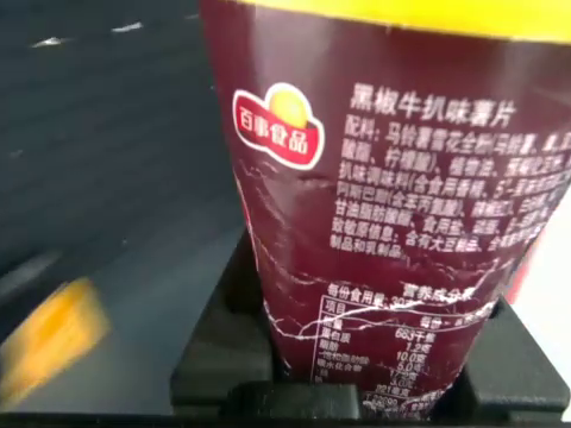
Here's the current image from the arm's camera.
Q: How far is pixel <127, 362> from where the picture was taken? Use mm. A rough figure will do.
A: Approx. 385 millimeters
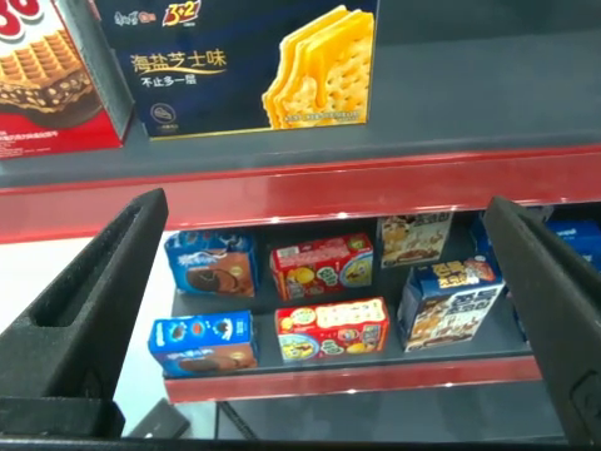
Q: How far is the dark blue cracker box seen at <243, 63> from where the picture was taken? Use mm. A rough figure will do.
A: Approx. 244 millimeters
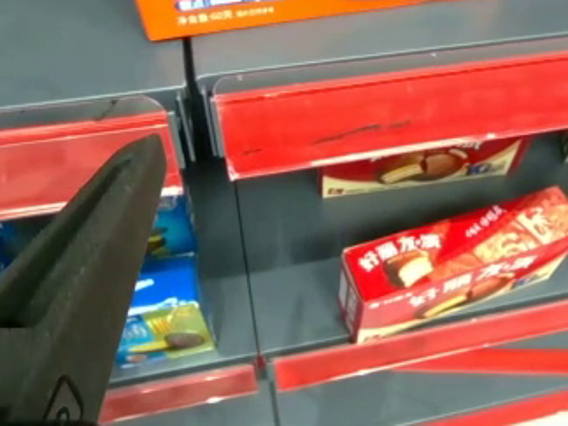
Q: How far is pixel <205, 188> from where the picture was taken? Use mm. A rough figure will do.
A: Approx. 687 millimeters
